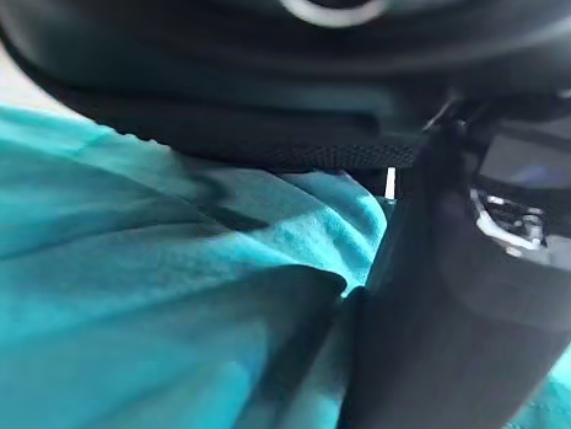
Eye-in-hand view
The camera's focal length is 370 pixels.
Compare the spot at pixel (219, 149) with the spot at pixel (504, 96): which one is closer to the camera? the spot at pixel (504, 96)
In this image, which is closer: the spot at pixel (118, 9) or the spot at pixel (201, 132)? the spot at pixel (118, 9)
depth from camera for the spot at pixel (160, 52) 5.2 cm
The spot at pixel (181, 106) is how far from the camera? 6.4 cm
what is distance of the spot at pixel (391, 405) to the camera 6.2 cm
Estimate the distance that separates the spot at pixel (201, 132) and the spot at pixel (219, 149). 0.7 cm
